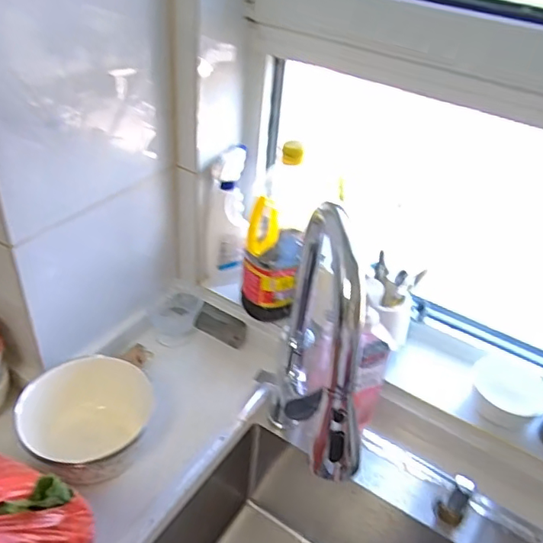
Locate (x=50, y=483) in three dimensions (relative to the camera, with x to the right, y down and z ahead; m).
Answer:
(-0.183, 0.176, 0.436)

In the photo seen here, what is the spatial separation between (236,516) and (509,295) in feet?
1.89

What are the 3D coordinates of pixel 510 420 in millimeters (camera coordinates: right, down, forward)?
(356, 222, 785)

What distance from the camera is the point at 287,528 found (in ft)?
2.92

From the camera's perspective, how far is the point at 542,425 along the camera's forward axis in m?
0.77

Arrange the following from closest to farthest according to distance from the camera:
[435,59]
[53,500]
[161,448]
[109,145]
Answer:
[53,500] < [435,59] < [161,448] < [109,145]

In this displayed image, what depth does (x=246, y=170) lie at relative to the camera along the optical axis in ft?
3.02

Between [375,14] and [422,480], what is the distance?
66.4 cm

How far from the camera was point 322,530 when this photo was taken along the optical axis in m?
0.94

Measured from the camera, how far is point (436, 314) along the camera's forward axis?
88.8 centimetres

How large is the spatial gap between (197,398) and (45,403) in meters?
0.23

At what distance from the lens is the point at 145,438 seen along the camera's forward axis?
0.79 m

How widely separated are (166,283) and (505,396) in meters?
0.60

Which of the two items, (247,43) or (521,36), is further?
(247,43)

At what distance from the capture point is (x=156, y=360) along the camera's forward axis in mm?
904

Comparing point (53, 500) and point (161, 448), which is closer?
point (53, 500)

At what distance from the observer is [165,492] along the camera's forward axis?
0.73 metres

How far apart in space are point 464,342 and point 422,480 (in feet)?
0.71

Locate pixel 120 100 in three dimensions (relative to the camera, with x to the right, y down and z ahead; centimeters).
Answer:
(-25.9, -29.3, 90.1)

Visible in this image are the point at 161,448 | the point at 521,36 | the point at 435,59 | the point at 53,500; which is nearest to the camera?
the point at 53,500

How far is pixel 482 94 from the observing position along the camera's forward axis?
70.0cm

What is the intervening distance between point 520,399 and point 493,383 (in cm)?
4.3

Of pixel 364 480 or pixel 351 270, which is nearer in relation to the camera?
pixel 351 270
